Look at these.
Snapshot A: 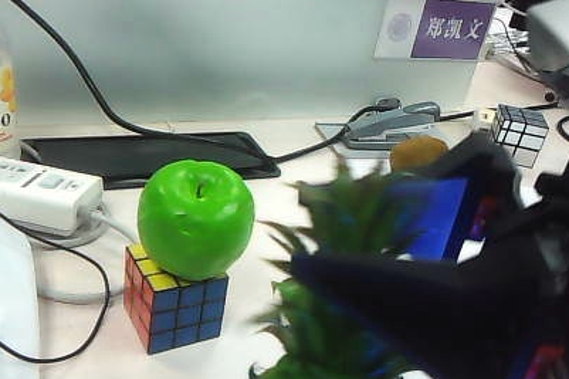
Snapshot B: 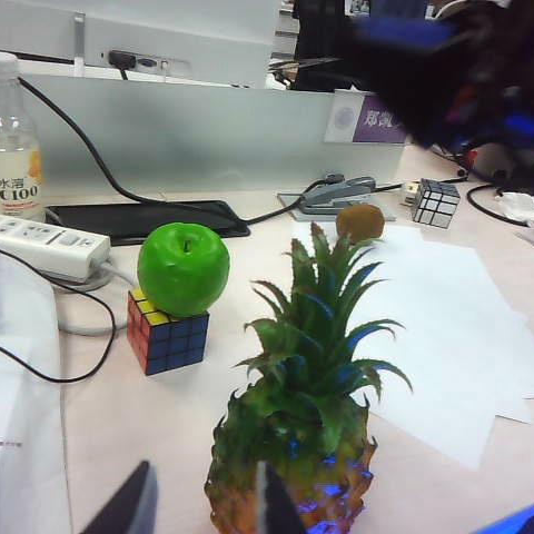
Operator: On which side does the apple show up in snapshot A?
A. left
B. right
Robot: A. left
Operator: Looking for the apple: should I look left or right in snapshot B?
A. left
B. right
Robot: A. left
